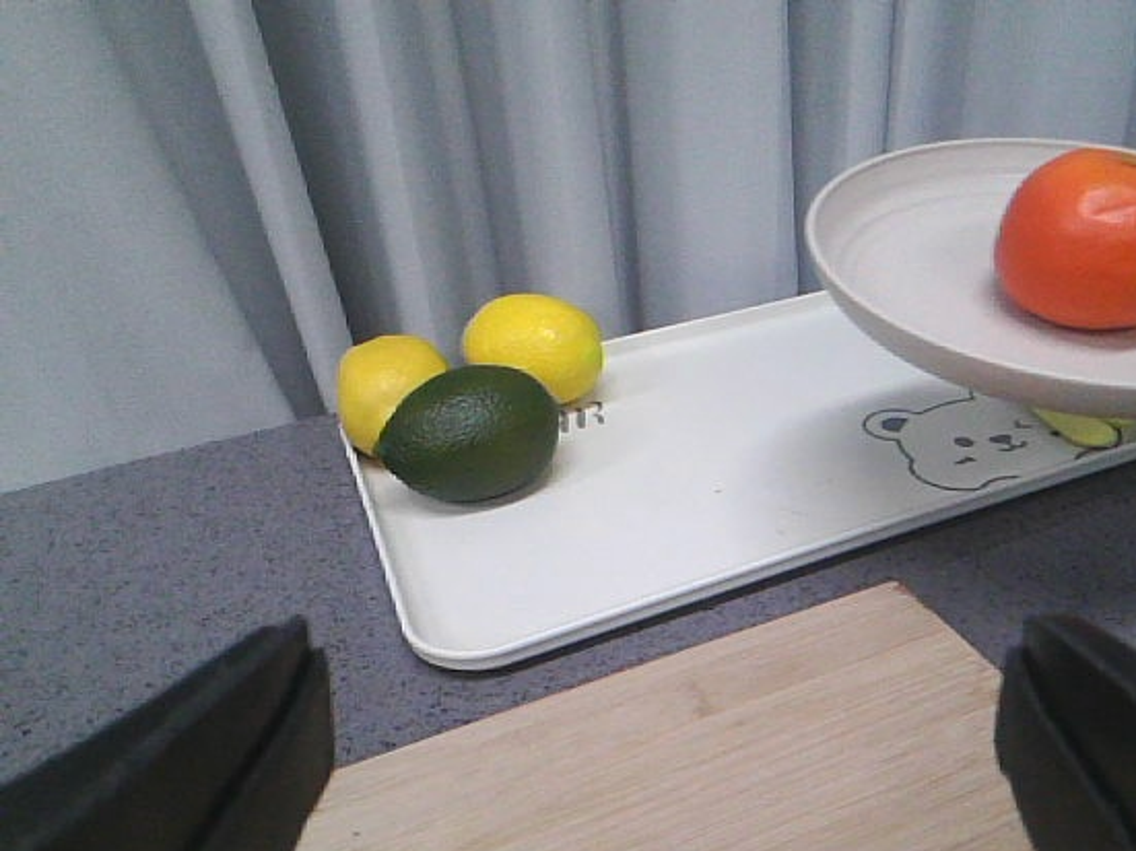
<question>Tell me if the dark green lime would slide into a 20 centimeters opening without touching the sides.</question>
<answer>yes</answer>
<question>The tray near (749, 444) — depth?</question>
<answer>52.6 centimeters</answer>
<question>Please tell me the depth of the dark green lime as seen from the camera.</question>
<answer>45.9 centimeters</answer>
